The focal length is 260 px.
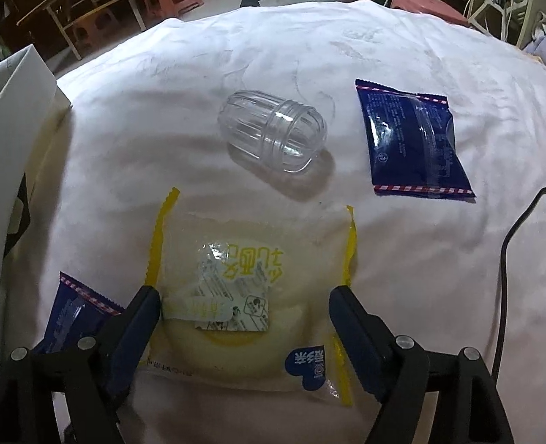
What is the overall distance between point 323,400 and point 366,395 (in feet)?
0.069

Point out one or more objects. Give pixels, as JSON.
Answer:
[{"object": "see-through yellow-edged bread bag", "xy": [248, 300]}]

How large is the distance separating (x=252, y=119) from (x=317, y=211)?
0.198ft

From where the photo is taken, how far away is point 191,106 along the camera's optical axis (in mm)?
176

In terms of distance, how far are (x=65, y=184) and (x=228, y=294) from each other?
0.557 feet

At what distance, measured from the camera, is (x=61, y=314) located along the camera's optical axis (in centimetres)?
11.4

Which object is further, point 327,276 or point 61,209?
point 61,209

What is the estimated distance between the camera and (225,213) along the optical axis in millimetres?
140

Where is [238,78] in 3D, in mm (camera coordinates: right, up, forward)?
(-25, 114, 185)

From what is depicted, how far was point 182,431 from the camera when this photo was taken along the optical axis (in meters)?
0.094

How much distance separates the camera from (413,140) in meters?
0.142

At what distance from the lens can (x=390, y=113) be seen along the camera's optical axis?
0.491 feet

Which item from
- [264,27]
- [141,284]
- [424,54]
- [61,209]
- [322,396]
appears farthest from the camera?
[264,27]

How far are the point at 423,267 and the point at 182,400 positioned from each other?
140 millimetres

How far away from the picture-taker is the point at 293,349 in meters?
0.106

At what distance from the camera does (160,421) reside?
0.096 meters

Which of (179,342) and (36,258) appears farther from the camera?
(36,258)

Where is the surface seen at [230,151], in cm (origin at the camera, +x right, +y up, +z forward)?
(-2.6, 4.3, 15.6)
